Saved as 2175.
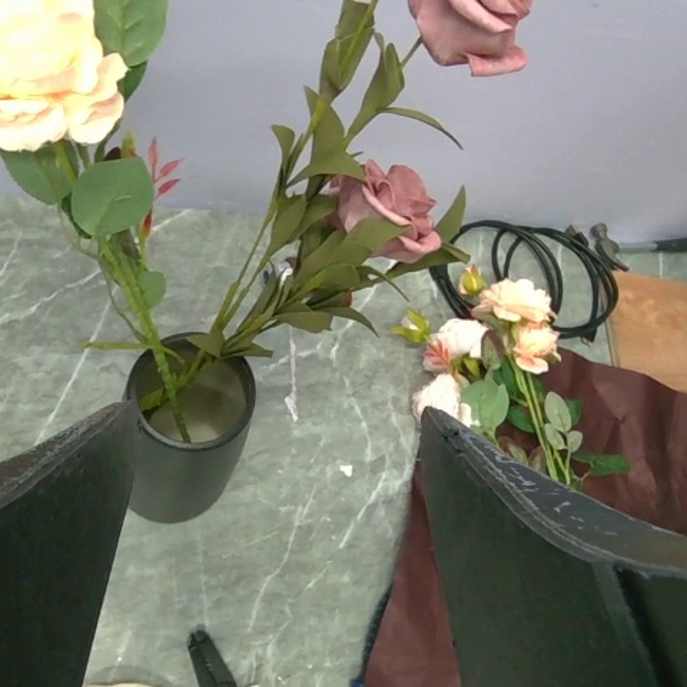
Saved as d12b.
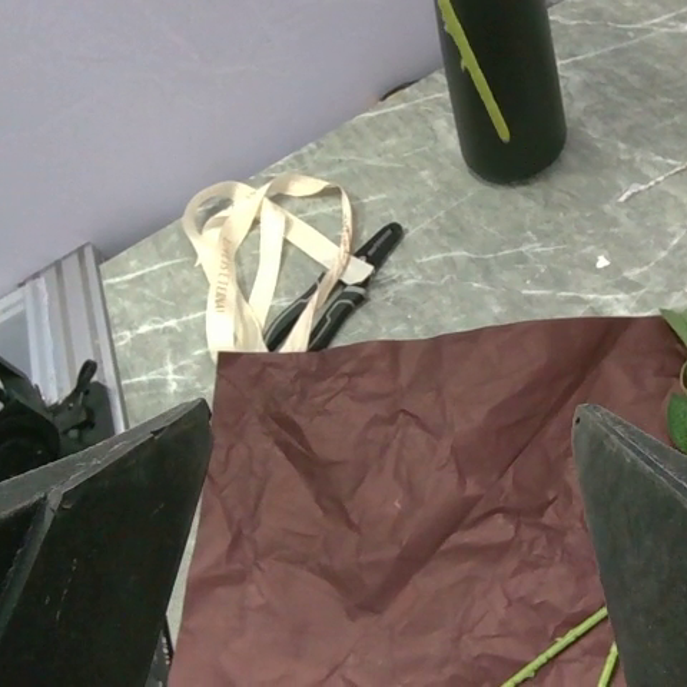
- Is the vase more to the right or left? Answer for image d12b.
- right
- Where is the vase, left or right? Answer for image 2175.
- left
